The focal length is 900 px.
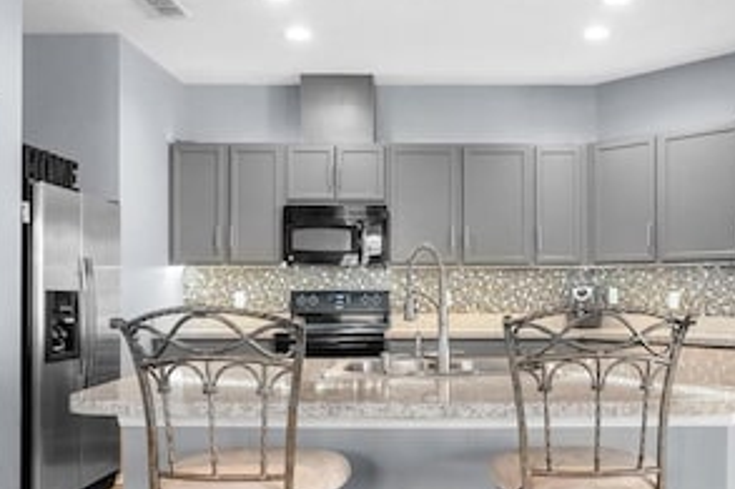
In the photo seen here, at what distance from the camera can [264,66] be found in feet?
20.0

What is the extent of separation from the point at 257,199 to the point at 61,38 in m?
1.54

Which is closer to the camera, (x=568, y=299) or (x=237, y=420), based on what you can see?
(x=237, y=420)

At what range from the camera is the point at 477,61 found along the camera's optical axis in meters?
5.82

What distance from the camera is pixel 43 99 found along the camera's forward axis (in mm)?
5501

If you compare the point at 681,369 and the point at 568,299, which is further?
the point at 568,299

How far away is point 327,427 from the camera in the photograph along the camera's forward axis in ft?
8.51

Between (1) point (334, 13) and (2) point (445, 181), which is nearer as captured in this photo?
(1) point (334, 13)

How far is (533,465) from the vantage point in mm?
2161

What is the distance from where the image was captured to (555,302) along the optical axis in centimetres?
630

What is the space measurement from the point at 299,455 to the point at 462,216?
401 cm

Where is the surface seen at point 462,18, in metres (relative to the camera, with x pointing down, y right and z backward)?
(-1.24, 0.53, -4.94)

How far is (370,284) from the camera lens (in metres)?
6.40

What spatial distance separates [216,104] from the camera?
261 inches

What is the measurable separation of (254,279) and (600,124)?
2707 millimetres

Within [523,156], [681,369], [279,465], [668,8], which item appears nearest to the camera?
[279,465]

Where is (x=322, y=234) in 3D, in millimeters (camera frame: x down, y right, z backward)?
(-63, -290, -6127)

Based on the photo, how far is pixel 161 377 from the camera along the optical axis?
6.78 ft

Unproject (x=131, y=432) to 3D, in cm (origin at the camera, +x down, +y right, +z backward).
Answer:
(55, -67, -266)

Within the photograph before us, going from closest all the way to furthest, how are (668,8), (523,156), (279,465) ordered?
(279,465) < (668,8) < (523,156)

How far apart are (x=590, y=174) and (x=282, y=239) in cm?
215

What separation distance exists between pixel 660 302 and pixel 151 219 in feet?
11.2

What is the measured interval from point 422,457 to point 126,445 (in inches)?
33.8
